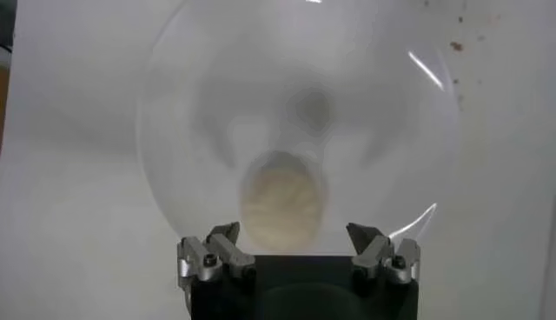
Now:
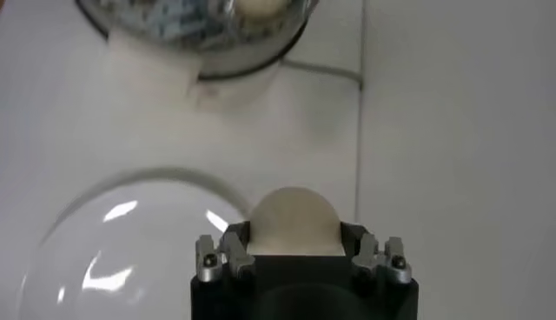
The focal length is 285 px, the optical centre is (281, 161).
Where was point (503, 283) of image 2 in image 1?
out of view
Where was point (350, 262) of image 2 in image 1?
on the gripper
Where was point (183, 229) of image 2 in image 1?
[323, 80]
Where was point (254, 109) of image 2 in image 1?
out of view
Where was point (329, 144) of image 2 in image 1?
out of view
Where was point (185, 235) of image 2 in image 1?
[325, 89]
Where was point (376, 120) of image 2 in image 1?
out of view
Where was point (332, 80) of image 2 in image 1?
out of view
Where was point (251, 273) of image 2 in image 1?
on the gripper
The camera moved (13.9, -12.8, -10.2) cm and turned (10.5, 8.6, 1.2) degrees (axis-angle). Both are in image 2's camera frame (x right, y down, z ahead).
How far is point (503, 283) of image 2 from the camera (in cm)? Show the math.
Same point in image 1: out of view, so can't triangulate
Estimated depth ≈ 53.9 cm
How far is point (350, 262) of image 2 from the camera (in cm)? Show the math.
Same point in image 1: it moves with the camera, so can't triangulate
Estimated depth ≈ 16.0 cm
